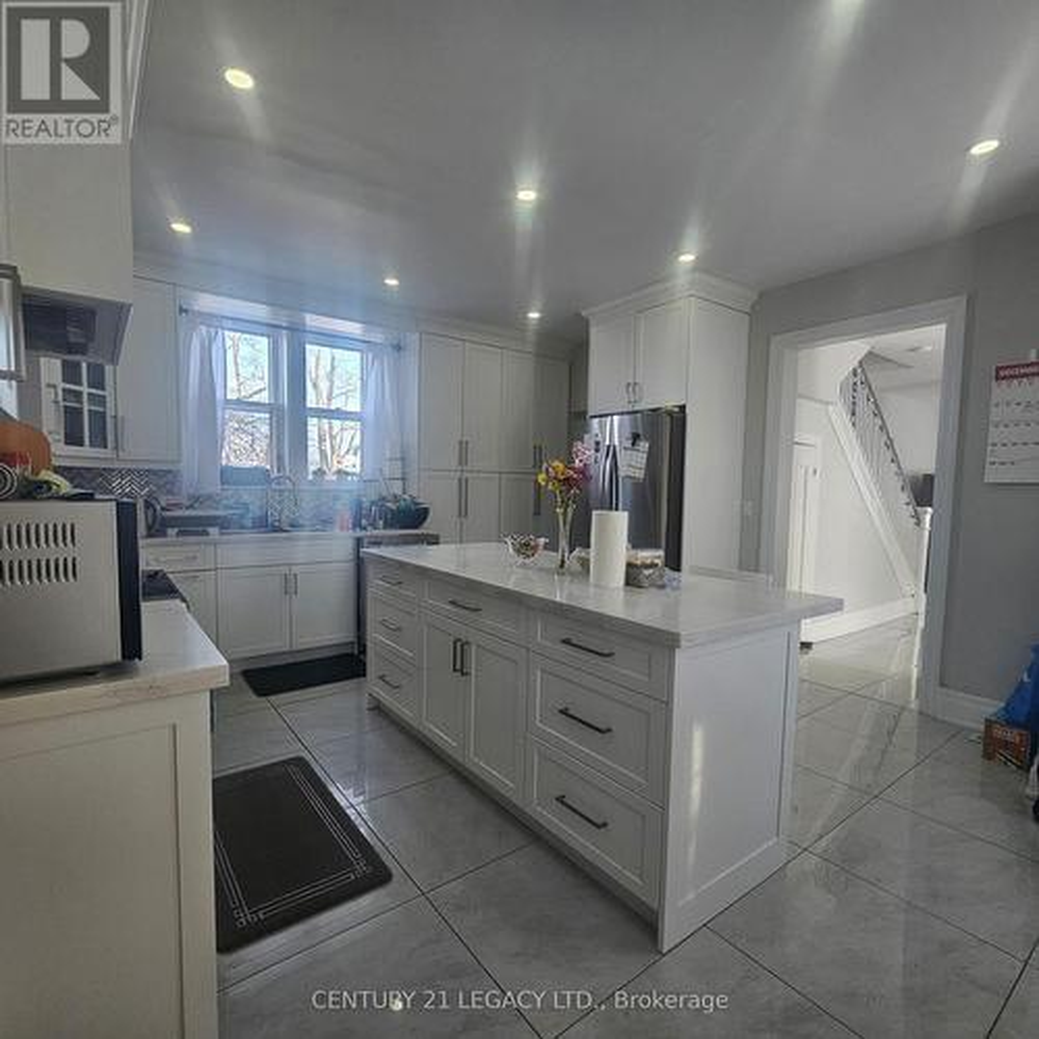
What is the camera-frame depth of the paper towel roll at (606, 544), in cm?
191.5
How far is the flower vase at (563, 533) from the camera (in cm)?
222.7
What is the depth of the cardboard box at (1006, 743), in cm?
249.2
